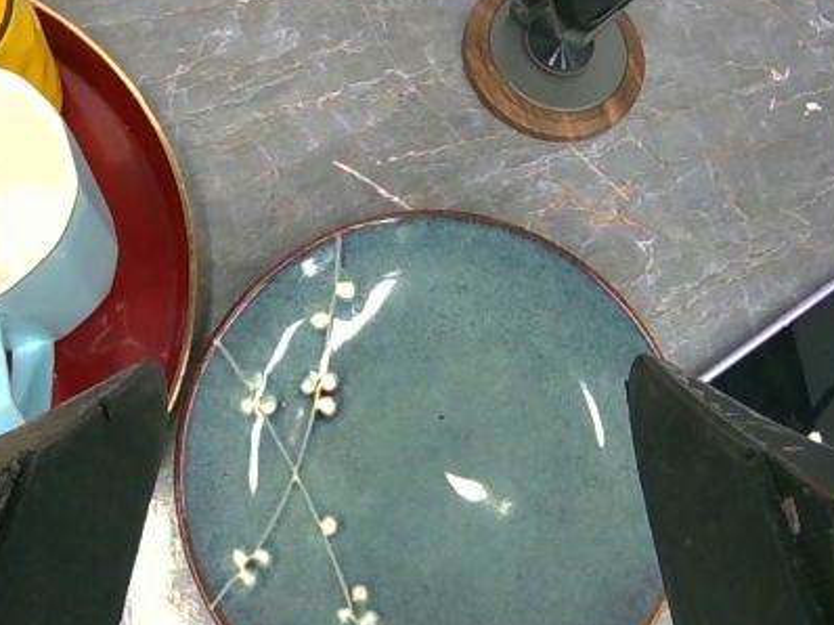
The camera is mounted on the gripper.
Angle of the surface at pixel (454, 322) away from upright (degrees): 80
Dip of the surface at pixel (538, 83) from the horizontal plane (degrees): 6
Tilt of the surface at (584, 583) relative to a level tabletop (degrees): 17
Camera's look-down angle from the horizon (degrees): 75
